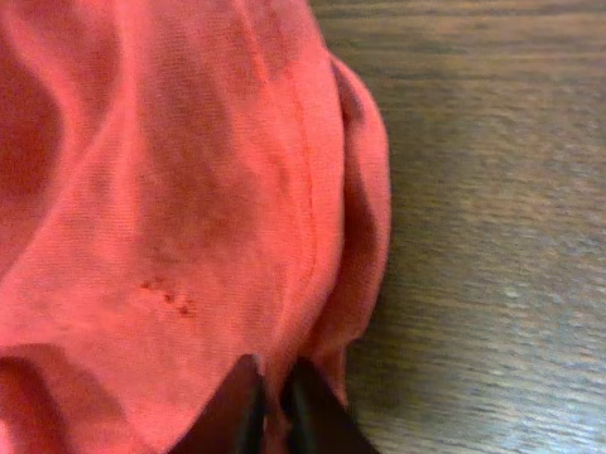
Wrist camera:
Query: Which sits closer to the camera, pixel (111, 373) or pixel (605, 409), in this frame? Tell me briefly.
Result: Going with pixel (605, 409).
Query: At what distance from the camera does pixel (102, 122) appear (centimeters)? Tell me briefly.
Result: About 11.3 cm from the camera.
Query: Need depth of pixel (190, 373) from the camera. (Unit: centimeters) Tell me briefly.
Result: Pixel (190, 373) sits about 11.0 cm away.
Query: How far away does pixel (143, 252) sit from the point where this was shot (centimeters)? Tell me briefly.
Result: It's 11.1 cm away.
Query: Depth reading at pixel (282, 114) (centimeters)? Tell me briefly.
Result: 10.0 cm from the camera.
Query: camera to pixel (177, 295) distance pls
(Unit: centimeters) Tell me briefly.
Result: About 11.0 cm from the camera.
